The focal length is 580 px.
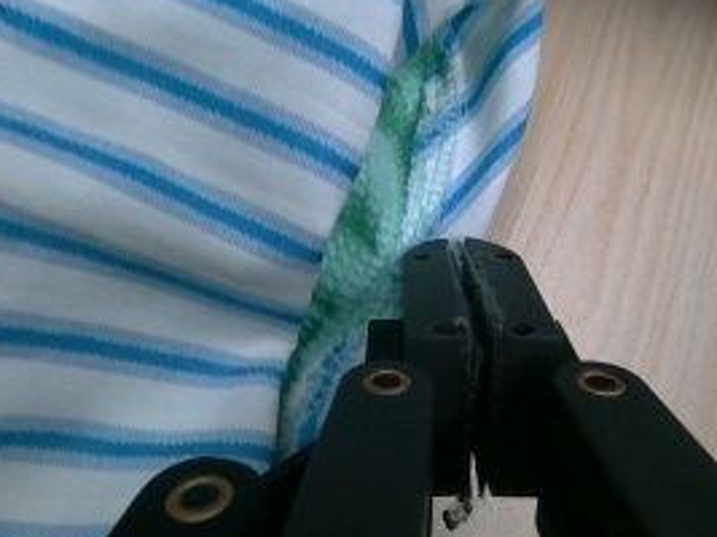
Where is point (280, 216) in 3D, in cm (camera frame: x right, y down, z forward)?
(-1.4, -0.9, 10.5)

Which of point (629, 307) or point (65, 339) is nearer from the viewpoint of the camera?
point (65, 339)

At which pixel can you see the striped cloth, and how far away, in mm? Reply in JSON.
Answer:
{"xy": [106, 200], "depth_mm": 97}

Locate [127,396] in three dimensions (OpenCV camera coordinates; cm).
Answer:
(-3.4, 1.9, 8.9)

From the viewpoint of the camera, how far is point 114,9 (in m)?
0.093

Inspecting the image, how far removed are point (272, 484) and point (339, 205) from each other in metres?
0.047

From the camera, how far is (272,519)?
0.196 ft

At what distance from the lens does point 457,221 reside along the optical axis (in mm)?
111

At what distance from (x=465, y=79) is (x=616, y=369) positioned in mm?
72

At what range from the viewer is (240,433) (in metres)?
0.090

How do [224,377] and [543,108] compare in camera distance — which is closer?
[224,377]

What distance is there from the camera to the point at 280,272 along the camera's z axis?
0.091 metres

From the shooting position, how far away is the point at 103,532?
85mm

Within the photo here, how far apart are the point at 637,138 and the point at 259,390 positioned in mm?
118

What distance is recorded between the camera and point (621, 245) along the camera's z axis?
0.136m

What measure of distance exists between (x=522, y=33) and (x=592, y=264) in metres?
0.055

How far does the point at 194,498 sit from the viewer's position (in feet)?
0.191
